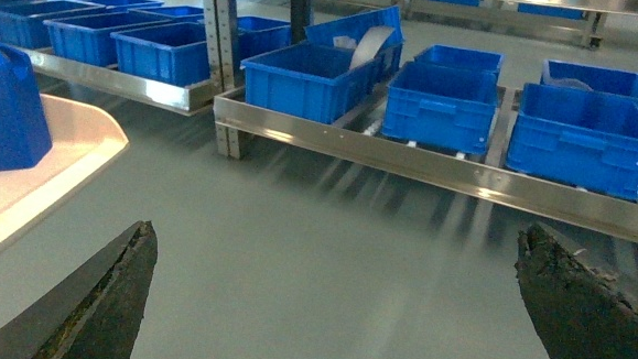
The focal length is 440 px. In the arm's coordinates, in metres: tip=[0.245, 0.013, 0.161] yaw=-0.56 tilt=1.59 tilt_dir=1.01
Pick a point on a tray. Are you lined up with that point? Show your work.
Tray: at (9, 205)
Going straight down, the gripper lands: below the image
Gap right in the image ≈ -0.186 m
Gap up in the image ≈ 0.135 m
Image right, in the arm's axes = (cos(yaw), sin(yaw)) = (cos(-0.56), sin(-0.56)) = (0.847, -0.531)
Image up, in the arm's axes = (-sin(yaw), cos(yaw)) = (0.531, 0.847)
Move = gap right × image right + gap up × image up = -0.186 × (0.847, -0.531) + 0.135 × (0.531, 0.847) = (-0.086, 0.213) m
New position = tip + move = (0.245, 0.013) + (-0.086, 0.213) = (0.159, 0.226) m
Distance to move = √((-0.086)² + 0.213²) = 0.230 m
Lined up (within 0.02 m)? 0.230 ≥ 0.02, so no
